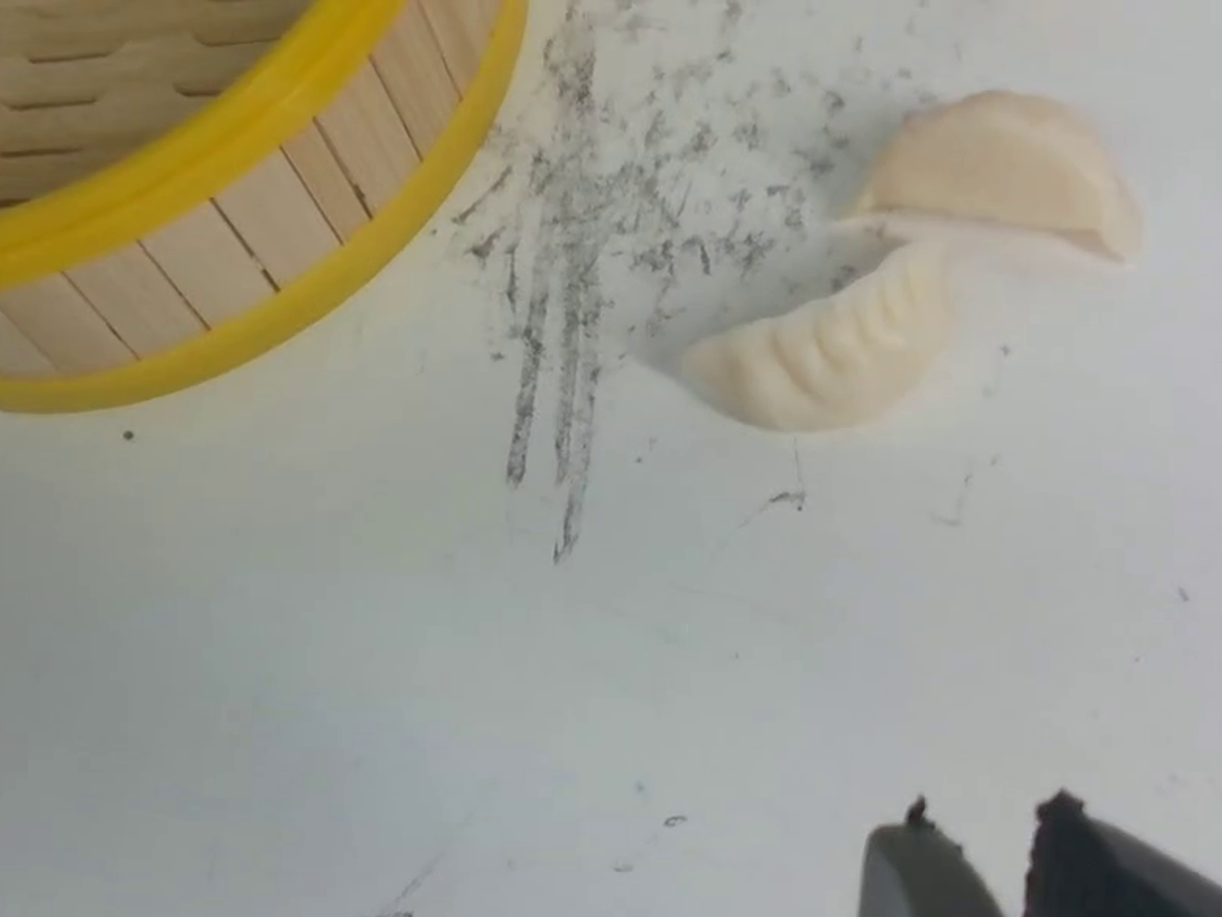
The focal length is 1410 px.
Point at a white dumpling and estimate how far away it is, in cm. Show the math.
Location: (807, 371)
Edges: (723, 410), (949, 303)
Apparent span = √((949 - 723)² + (410 - 303)²) = 250 px
True span ≈ 4.9 cm
Distance = focal length · true span / apparent span = 1410 · 4.9 / 250 = 27.6 cm
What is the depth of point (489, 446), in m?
0.321
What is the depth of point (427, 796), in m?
0.293
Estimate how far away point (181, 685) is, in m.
0.323
